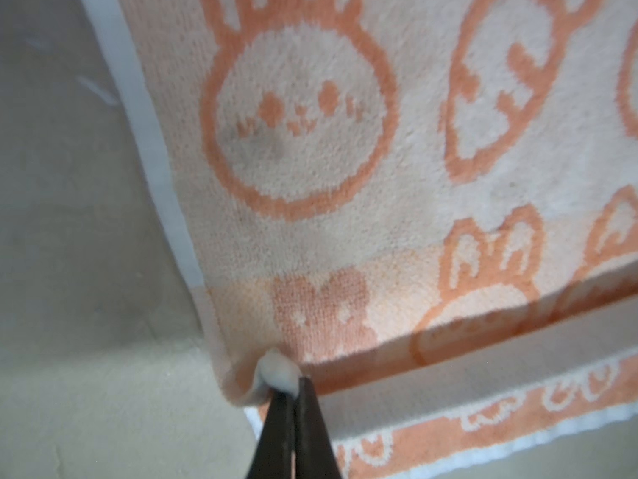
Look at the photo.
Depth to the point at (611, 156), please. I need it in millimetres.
100 millimetres
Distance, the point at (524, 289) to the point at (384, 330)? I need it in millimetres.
55 millimetres
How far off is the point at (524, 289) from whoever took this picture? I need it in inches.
4.5 inches
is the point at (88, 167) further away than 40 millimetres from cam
yes
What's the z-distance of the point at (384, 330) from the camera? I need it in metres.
0.109 metres
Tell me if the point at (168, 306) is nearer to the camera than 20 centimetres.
yes
